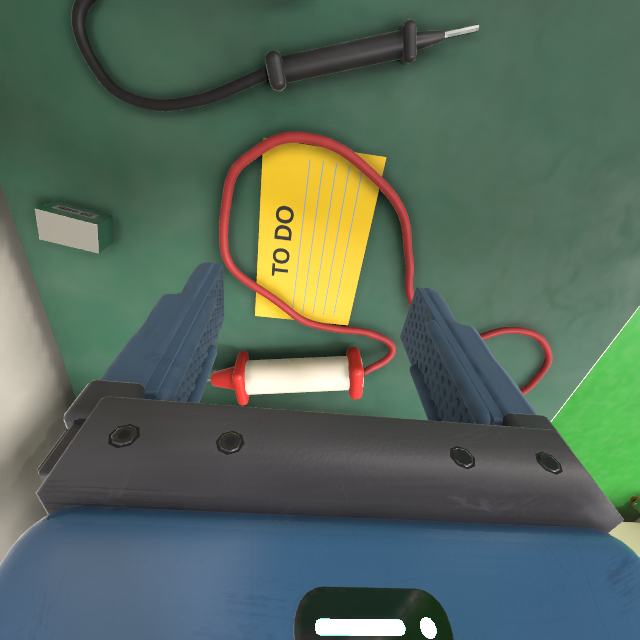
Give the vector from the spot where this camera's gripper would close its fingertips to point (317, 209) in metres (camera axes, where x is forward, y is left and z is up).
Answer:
(0.071, 0.001, 0.066)

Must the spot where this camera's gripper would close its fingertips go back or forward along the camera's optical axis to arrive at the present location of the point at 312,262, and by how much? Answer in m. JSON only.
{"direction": "forward", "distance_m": 0.092}

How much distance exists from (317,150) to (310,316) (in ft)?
0.395

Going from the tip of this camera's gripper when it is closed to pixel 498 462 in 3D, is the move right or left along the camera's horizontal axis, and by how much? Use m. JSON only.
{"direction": "right", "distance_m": 0.035}

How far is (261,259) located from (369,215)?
0.269ft

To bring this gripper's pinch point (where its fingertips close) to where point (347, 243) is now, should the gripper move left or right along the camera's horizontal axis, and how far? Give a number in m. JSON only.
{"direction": "right", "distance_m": 0.020}

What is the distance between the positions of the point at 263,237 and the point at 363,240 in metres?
0.070

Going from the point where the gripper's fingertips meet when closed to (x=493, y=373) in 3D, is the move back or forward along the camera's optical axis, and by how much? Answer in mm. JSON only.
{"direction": "back", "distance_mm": 51}

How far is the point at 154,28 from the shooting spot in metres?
0.174

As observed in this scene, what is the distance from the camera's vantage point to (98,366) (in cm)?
29.5

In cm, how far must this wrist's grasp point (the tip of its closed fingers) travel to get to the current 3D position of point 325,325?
11.9

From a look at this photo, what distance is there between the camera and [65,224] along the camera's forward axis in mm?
207

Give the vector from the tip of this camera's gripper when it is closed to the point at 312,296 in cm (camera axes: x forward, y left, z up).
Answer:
(10.8, 0.5, 1.0)

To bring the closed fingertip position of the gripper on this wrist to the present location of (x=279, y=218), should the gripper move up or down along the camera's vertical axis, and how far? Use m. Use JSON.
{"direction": "up", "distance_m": 0.061}

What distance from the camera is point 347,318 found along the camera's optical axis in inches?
10.75

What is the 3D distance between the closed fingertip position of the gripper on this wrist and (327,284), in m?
0.104

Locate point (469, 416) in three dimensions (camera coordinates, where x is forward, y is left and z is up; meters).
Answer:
(0.097, -0.043, -0.028)

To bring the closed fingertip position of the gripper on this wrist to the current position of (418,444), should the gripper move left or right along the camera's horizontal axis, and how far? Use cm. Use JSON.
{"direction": "right", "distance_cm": 2.0}

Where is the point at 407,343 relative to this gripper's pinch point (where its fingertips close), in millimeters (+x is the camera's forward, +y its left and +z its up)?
(0, -41, -19)

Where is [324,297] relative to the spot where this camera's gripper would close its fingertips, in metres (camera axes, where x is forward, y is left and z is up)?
(0.108, -0.004, 0.010)
